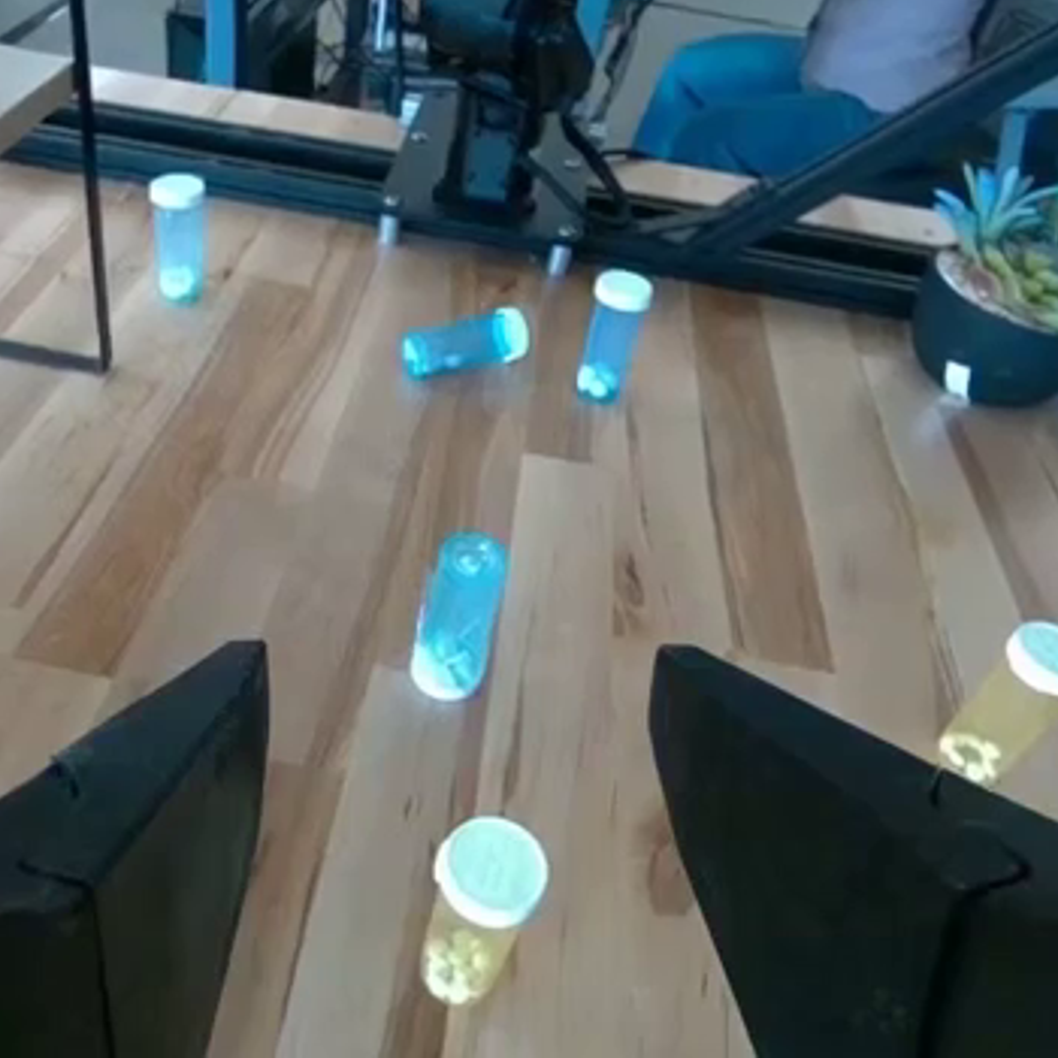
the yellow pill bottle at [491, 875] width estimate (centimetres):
2.1
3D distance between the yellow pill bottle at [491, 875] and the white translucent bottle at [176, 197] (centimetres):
38.2
